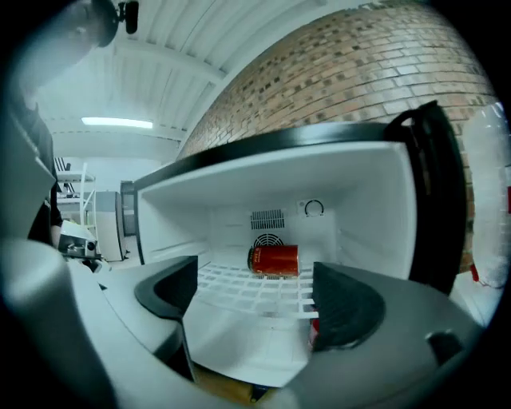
The red can appears at a camera distance of 9.2 inches.
The red can measures 2.5 inches across.
